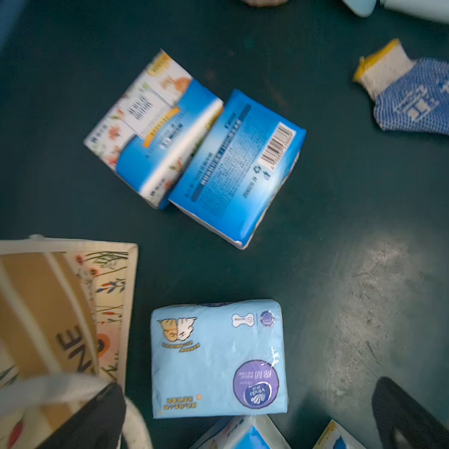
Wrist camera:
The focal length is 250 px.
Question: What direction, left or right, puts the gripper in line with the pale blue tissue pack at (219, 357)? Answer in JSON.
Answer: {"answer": "left"}

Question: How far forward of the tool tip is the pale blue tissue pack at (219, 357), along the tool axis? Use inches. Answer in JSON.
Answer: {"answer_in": 4.4}

